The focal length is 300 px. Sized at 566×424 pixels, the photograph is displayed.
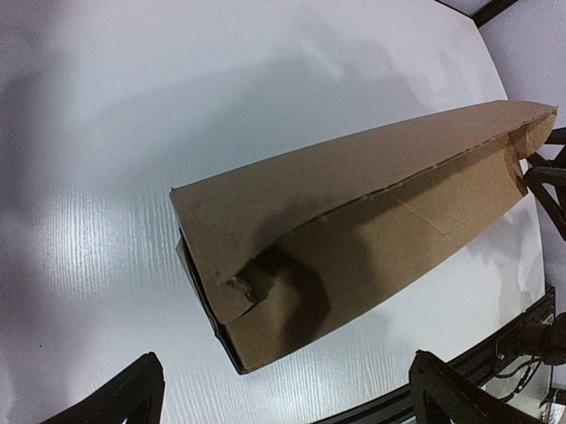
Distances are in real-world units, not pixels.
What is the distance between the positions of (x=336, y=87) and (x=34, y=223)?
0.39 metres

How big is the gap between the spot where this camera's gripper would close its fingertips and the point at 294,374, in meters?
0.24

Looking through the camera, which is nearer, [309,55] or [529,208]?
[309,55]

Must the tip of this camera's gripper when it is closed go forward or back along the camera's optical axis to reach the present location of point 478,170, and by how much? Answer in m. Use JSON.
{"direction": "forward", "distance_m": 0.080}

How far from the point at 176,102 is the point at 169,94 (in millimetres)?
12

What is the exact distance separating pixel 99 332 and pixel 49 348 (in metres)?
0.06

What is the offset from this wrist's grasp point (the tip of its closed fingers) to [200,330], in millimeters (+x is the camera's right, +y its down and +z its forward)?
(-77, 62, 186)

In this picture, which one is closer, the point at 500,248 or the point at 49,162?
the point at 49,162

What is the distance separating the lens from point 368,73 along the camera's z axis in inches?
15.44

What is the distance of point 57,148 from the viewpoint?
0.833ft

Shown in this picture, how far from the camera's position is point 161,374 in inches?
3.65

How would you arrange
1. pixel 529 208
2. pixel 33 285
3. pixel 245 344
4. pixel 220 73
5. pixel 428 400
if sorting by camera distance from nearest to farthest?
1. pixel 428 400
2. pixel 245 344
3. pixel 33 285
4. pixel 220 73
5. pixel 529 208

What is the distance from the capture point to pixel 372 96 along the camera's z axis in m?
0.39

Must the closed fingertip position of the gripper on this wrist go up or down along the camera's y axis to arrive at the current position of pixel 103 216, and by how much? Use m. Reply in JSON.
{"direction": "up", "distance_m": 0.050}

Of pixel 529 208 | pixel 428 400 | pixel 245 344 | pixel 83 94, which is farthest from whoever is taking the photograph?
pixel 529 208

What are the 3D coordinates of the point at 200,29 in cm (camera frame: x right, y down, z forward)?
(-9.3, -22.8, 32.1)

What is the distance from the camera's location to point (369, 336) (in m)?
0.34

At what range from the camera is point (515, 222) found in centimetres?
47.7

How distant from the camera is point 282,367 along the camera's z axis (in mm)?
299

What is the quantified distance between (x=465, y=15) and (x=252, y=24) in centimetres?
65.4

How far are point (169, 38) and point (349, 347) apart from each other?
1.399ft

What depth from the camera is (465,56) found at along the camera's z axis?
0.51 meters

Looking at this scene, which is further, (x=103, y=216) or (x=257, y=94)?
(x=257, y=94)

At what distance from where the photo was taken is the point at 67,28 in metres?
0.27

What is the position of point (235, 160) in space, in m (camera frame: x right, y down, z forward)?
(-0.041, -0.055, 0.312)

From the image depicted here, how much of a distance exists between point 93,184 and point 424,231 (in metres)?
0.29

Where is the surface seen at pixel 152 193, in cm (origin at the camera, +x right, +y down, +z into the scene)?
(-12.1, -2.0, 28.2)
